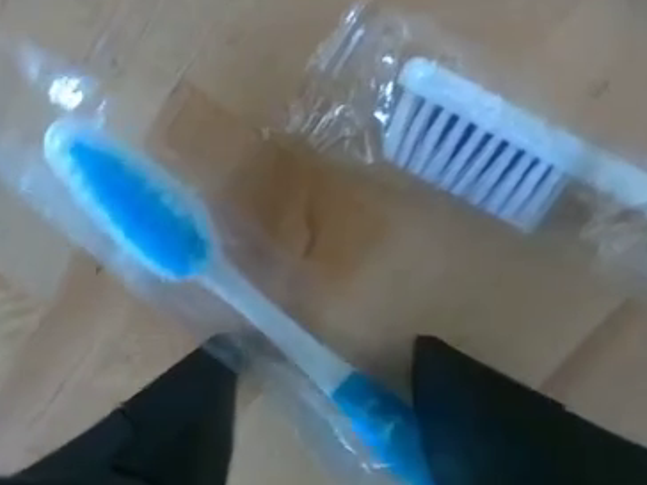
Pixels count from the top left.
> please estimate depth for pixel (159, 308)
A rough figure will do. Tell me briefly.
Maybe 10 centimeters.
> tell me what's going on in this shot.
two brushes in see-through wrappers are lying on a tan, wood-look surface. one has a blue head and a white and blue handle, and the other is pale with rows of white and dark bristles. two black gripper fingers reach in from the bottom, on either side of the blue handle.
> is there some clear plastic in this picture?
yes, there is
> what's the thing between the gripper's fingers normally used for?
it's normally used for brushing teeth.
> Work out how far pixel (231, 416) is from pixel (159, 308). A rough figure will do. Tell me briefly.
Straight line: 2 centimeters.
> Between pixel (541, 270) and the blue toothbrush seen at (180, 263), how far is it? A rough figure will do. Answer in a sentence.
I'd say 6 centimeters.
